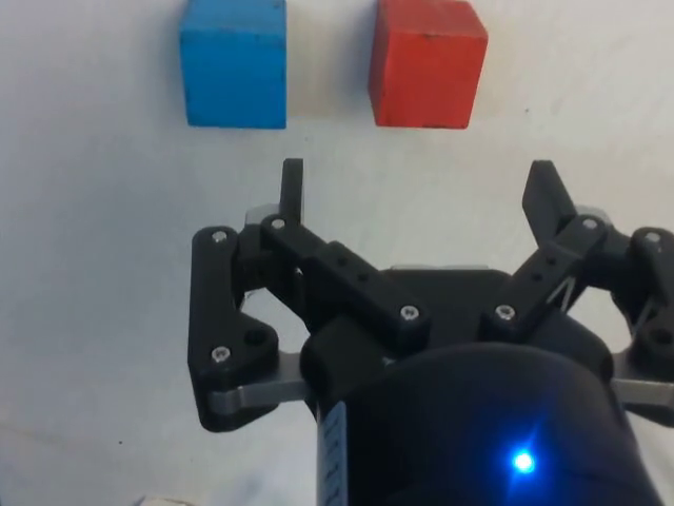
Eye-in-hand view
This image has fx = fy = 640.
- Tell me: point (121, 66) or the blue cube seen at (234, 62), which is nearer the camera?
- the blue cube seen at (234, 62)
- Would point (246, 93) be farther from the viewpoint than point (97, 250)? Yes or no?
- no
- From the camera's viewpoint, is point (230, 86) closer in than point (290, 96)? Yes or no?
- yes
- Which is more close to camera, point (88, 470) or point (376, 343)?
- point (376, 343)
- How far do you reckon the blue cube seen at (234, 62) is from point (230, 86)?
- 12 mm
